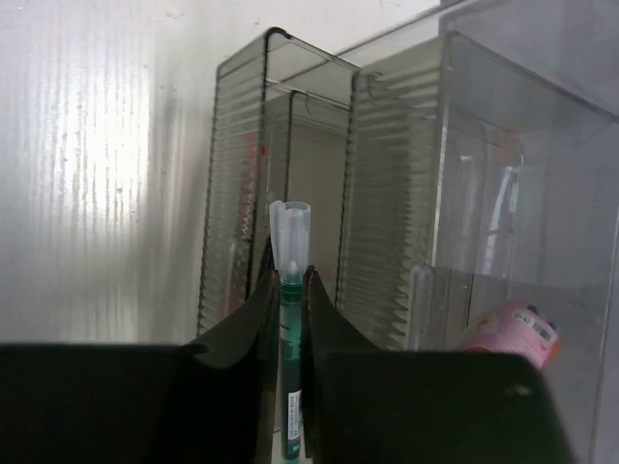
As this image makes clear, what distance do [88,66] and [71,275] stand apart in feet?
0.38

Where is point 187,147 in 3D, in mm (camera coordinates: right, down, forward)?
(-78, -57, 239)

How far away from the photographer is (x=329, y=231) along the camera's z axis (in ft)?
1.01

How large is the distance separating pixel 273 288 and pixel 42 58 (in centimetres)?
17.8

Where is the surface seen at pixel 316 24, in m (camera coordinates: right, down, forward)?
(0.005, -0.165, 0.290)

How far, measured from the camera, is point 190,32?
0.767 feet

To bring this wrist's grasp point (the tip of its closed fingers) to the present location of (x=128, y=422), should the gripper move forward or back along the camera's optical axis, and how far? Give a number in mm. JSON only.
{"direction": "back", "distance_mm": 111}

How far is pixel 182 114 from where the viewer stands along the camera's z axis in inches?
9.28

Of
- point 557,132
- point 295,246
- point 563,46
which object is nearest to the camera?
point 295,246

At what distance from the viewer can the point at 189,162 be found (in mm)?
241

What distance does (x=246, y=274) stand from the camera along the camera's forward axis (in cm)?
15.8

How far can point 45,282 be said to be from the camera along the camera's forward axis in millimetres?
201

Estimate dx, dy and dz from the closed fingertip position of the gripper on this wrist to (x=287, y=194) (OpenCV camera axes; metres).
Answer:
(-0.010, -0.049, 0.136)

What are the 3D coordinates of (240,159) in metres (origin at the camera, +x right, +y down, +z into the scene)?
(-0.031, -0.034, 0.167)

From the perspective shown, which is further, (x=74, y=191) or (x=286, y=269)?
(x=74, y=191)

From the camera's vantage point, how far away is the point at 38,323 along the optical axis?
20.0 centimetres

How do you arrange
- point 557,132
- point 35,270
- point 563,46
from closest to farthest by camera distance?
1. point 35,270
2. point 557,132
3. point 563,46

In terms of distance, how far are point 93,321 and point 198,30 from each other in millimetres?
188

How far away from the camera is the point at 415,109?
145 mm

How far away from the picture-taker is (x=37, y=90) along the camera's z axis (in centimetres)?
19.1

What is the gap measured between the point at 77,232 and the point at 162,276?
0.177 feet

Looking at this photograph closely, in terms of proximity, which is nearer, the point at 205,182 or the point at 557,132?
the point at 205,182

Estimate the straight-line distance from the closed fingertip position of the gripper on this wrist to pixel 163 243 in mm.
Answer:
122

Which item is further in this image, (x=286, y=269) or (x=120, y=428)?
(x=286, y=269)

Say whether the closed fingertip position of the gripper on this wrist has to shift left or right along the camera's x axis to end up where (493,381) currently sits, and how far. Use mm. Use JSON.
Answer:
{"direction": "right", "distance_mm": 22}

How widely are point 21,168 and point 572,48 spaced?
1.308 ft

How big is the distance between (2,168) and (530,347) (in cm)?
30.3
